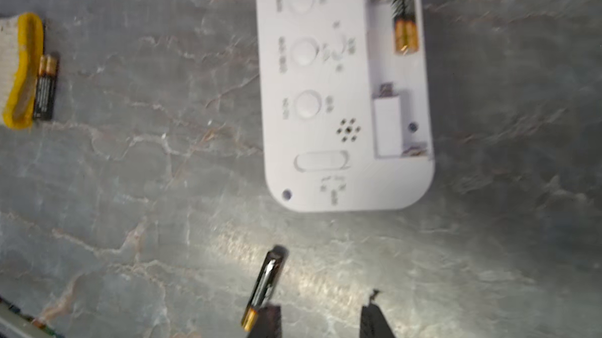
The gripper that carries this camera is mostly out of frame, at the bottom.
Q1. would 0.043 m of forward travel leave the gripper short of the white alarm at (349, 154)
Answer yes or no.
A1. yes

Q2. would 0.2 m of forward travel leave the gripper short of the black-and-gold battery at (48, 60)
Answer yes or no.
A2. no

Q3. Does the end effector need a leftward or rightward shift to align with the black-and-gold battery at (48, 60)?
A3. left

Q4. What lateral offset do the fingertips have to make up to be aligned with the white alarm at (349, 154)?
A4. right 1.3 cm

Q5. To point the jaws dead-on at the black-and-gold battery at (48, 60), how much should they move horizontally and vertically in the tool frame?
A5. left 19.2 cm / up 2.5 cm

